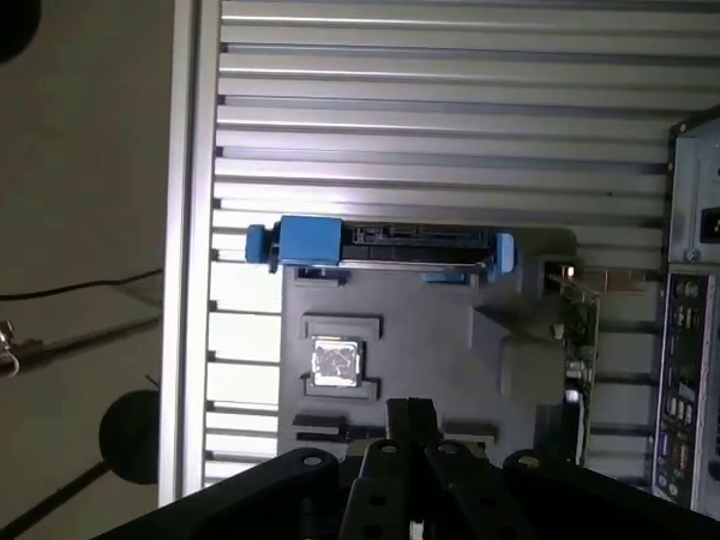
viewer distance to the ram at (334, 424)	34 cm
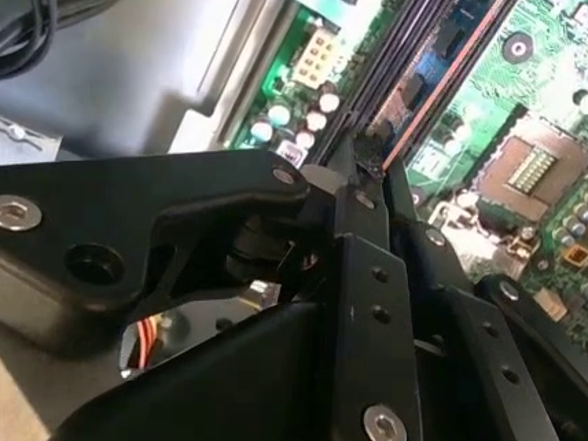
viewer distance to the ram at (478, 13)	14 cm
